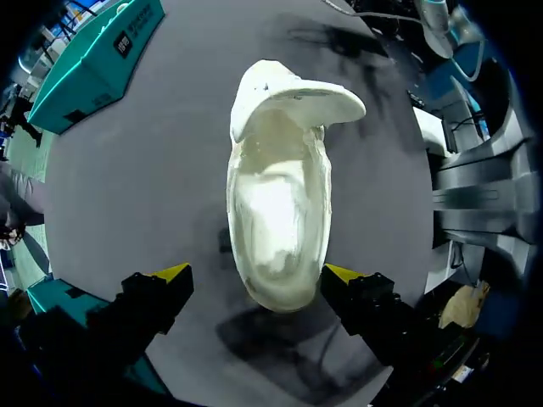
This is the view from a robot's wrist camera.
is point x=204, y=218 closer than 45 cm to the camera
yes
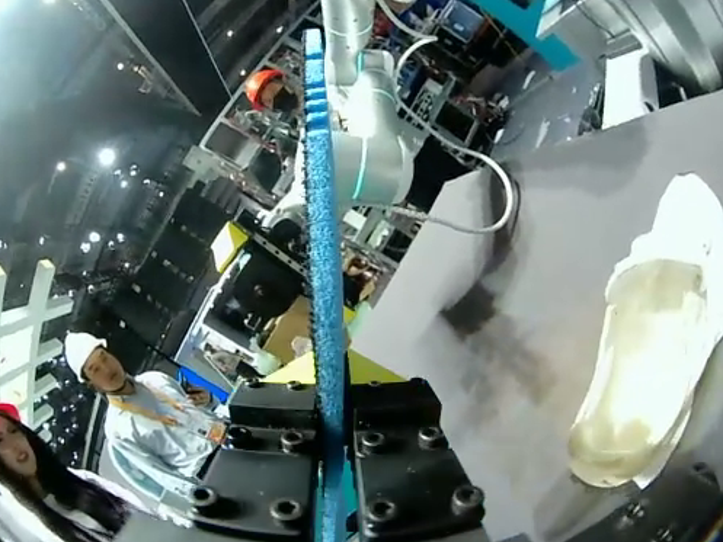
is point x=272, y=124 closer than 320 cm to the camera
yes
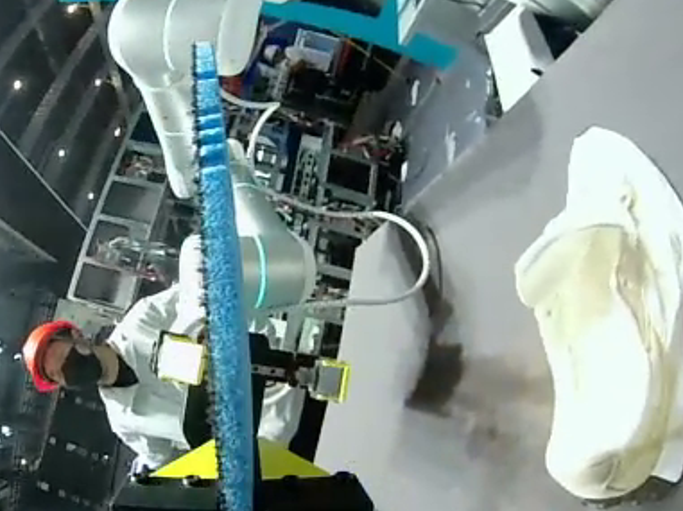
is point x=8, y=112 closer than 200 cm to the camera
no
